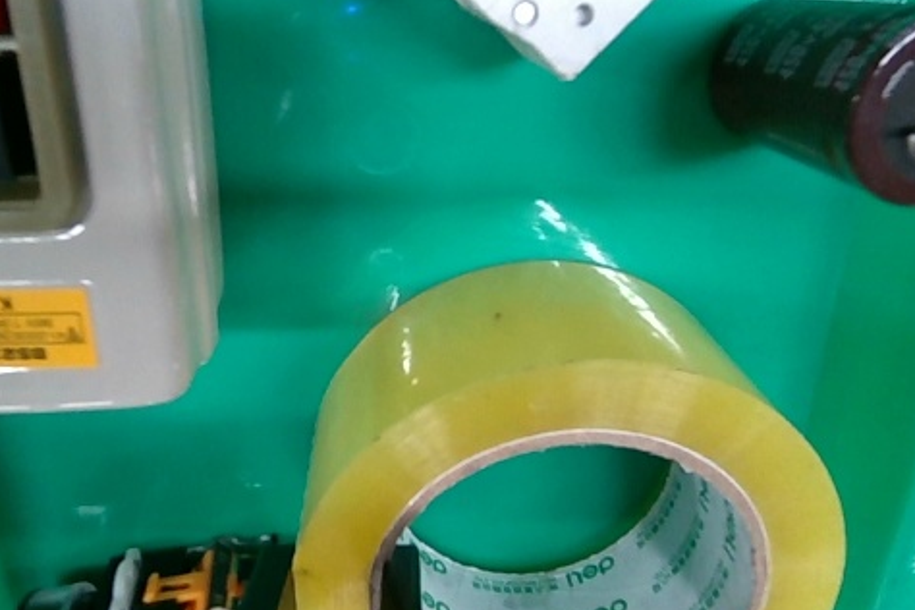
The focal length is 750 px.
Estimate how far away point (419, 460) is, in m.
0.135
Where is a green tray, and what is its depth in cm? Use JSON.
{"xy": [400, 157], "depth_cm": 16.0}
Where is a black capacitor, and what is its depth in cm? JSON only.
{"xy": [871, 89], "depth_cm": 11.1}
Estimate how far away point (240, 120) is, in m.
0.154
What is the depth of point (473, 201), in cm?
16.4
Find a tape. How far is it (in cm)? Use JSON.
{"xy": [531, 356], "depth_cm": 13.3}
